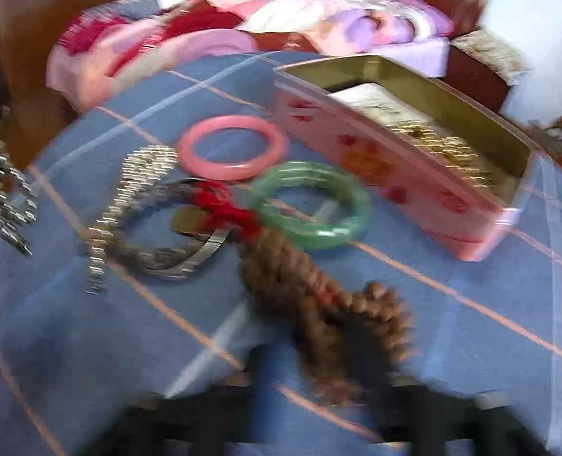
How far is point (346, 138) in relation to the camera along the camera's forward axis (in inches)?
7.05

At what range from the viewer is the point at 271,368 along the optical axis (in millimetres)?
81

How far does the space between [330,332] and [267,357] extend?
0.030 metres

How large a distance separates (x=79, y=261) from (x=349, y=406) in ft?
0.493

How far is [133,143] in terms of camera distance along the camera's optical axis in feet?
0.655

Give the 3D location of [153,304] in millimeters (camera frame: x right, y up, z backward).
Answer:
(-59, -34, -125)

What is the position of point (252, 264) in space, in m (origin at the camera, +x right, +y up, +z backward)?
(-0.013, -0.016, -0.128)

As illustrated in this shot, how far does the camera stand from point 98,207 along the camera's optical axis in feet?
0.517

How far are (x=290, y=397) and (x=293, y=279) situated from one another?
0.048 m

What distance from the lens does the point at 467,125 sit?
232 millimetres

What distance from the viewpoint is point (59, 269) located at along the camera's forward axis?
0.419 feet

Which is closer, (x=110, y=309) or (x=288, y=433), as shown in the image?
(x=288, y=433)

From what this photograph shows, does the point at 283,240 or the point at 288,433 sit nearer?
the point at 288,433

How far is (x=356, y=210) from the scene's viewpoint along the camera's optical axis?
0.531ft

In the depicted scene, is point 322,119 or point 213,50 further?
point 213,50

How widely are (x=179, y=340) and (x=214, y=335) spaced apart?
0.015 meters

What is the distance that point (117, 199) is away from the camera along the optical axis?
0.161m
